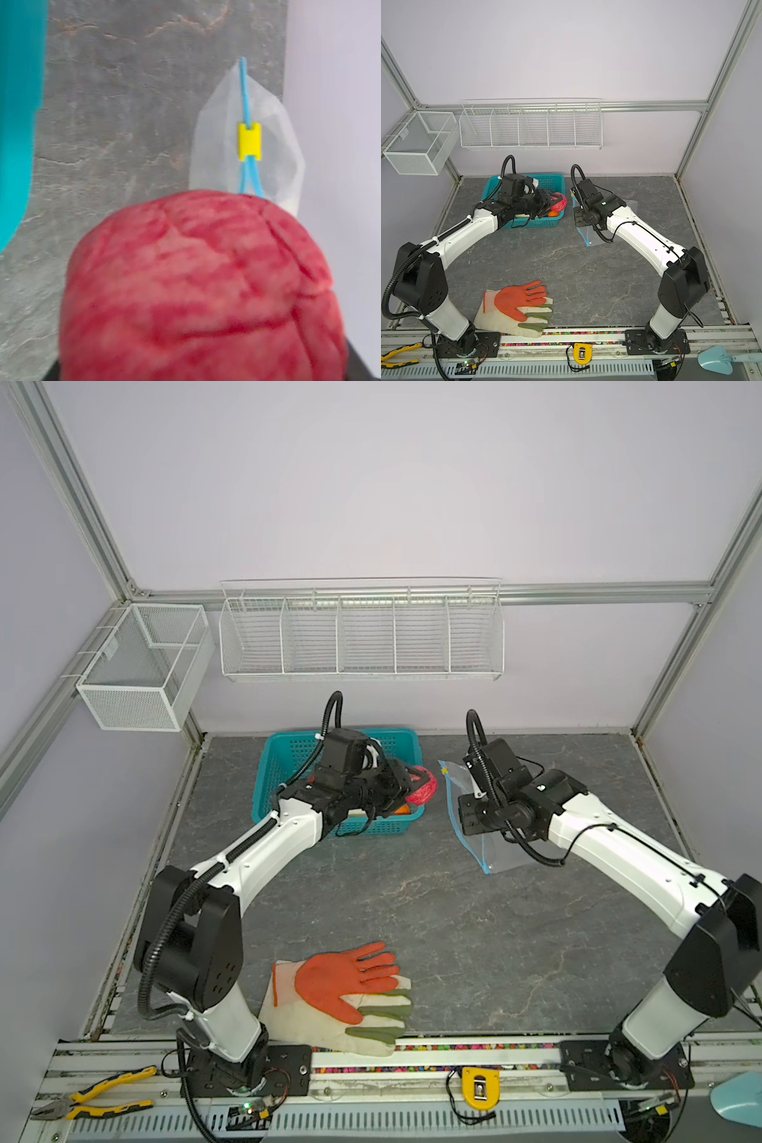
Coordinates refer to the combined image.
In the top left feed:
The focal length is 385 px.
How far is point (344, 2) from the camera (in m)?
0.695
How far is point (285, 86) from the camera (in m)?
0.741
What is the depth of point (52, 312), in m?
0.297
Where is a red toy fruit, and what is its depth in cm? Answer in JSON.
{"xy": [200, 331], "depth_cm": 6.5}
